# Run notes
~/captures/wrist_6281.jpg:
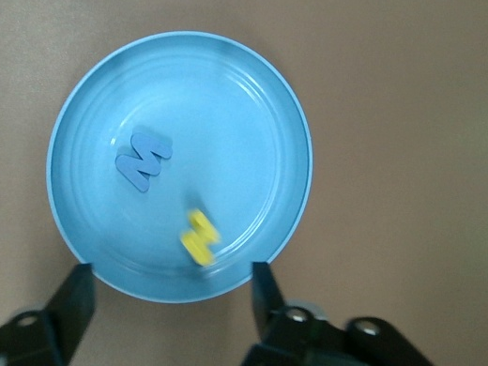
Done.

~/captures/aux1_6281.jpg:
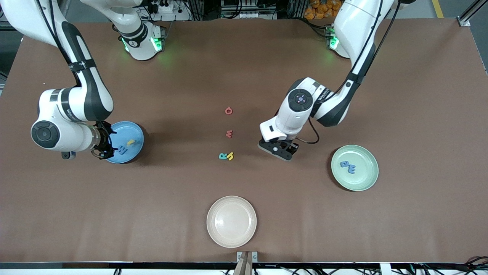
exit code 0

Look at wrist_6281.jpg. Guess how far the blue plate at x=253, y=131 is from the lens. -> The distance from the camera to the blue plate at x=253, y=131 is 0.295 m.
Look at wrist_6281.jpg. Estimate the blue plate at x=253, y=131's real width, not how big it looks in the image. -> The blue plate at x=253, y=131 has a width of 0.196 m.
